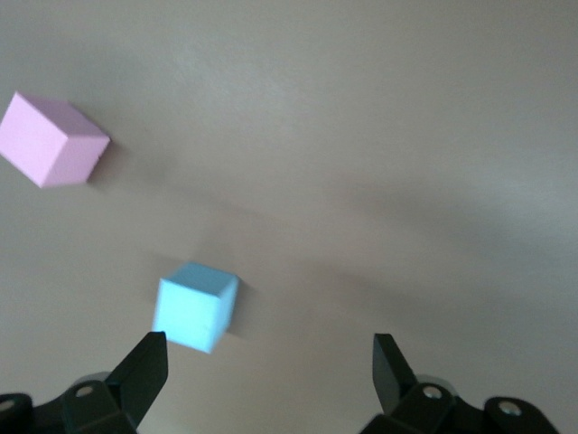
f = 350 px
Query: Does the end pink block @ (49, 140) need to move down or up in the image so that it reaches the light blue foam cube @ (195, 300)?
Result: down
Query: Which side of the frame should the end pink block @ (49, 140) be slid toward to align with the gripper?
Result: right
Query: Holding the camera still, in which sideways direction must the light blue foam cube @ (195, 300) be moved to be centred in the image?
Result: right
